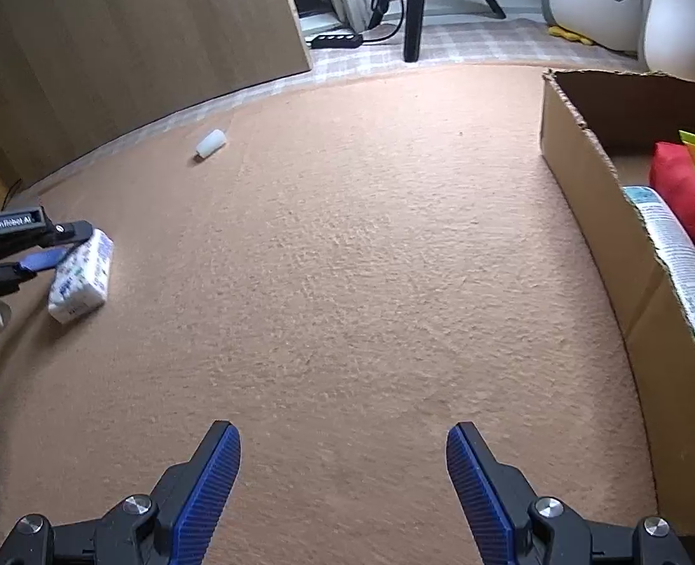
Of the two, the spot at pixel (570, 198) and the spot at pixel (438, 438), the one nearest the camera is the spot at pixel (438, 438).
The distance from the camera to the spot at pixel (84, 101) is 42 cm.
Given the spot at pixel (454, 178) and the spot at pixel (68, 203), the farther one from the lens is the spot at pixel (68, 203).
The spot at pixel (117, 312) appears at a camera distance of 26 cm.
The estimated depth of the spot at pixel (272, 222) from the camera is 27 cm.
